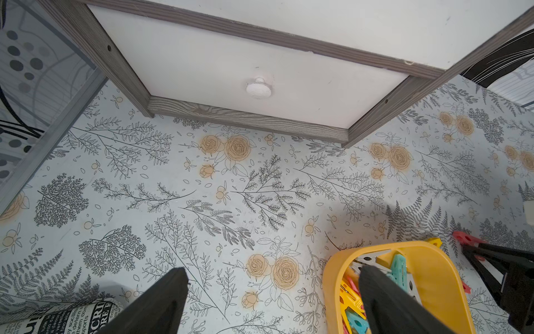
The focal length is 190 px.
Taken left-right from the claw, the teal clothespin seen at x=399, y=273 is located 179 mm right.
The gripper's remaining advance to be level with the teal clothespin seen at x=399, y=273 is 109 mm.
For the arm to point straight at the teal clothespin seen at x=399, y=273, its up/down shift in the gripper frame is 152 mm down.
